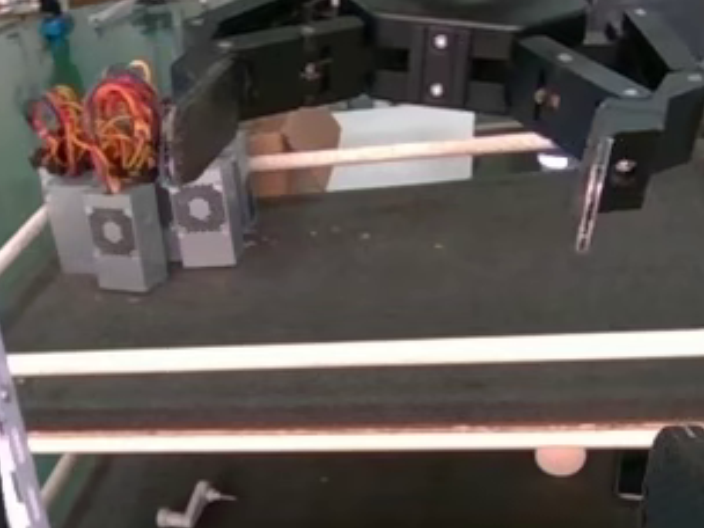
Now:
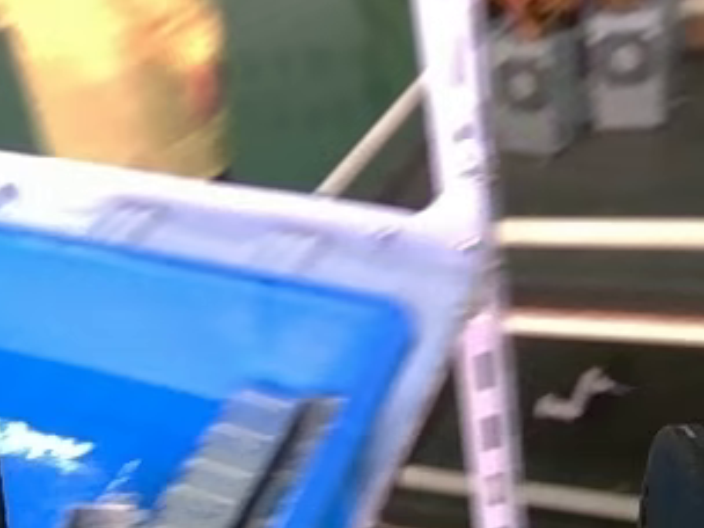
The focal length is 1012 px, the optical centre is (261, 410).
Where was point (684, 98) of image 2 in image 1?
[253, 241]
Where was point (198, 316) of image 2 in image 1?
out of view
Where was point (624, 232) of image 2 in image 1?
[191, 358]
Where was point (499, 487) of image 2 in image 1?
out of view
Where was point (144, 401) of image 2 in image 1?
out of view
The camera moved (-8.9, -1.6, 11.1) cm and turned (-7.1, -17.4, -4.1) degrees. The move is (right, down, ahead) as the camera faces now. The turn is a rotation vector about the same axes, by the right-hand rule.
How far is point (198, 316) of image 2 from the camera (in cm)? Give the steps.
Match in image 1: out of view, so can't triangulate
Depth by eye ≈ 47.4 cm
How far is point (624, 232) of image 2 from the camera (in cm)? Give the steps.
Match in image 1: (191, 358)
Lens distortion: small
Without the rotation = (191, 358) rotated by (7.1, 17.4, 4.1) degrees = (513, 233)
Disparity in x = 513 - 624 = -111 px
Pixels from centre = 513 - 261 = 252 px
Depth = (focal length * move right - pixels from centre * move ahead) / disparity = (1012 * (-8.9) - 252 * 11.1) / (-111) = (-9006.8 - 2797.2) / (-111) = -11804 / (-111) = 106.3 cm
